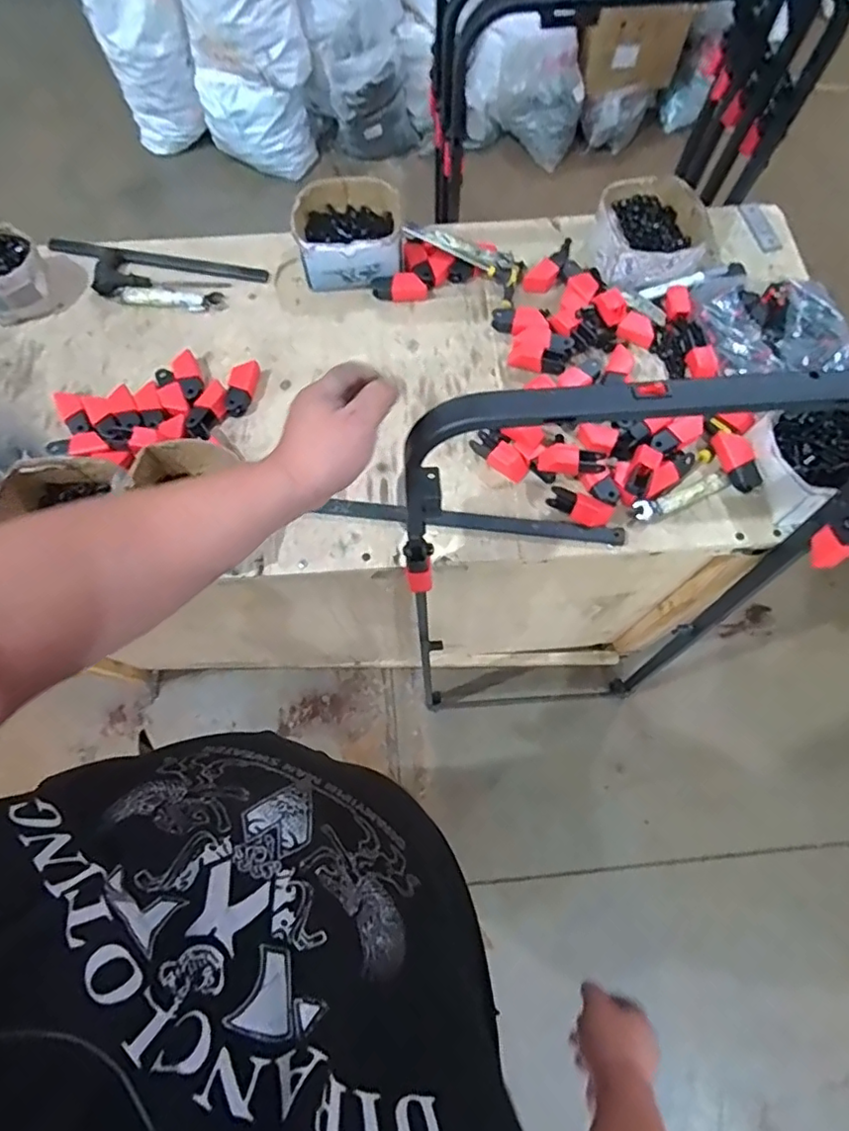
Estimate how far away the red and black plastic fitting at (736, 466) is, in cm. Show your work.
Edge pixels: (719, 431), (749, 492)
True size ≈ 9.3 cm
Apparent size = √((749 - 719)² + (492 - 431)²) = 68 px
Focal length ≈ 580 px
Distance from the camera = focal length × true size / apparent size = 580 × 9.3 / 68 = 79.3 cm
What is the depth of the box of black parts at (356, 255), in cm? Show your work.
Edge pixels: (347, 176), (347, 290)
True size ≈ 17.9 cm
Apparent size = 290 - 176 = 114 px
Distance from the camera = focal length × true size / apparent size = 580 × 17.9 / 114 = 91.1 cm
